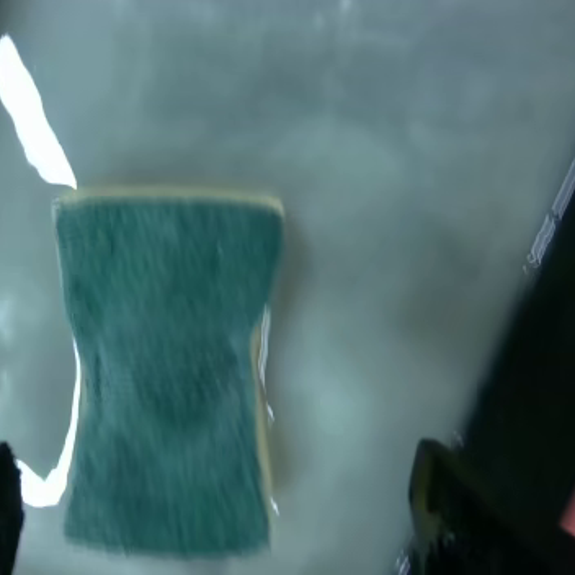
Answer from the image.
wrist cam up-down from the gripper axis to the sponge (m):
up 0.024
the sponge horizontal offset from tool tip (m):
left 0.010
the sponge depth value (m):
0.123
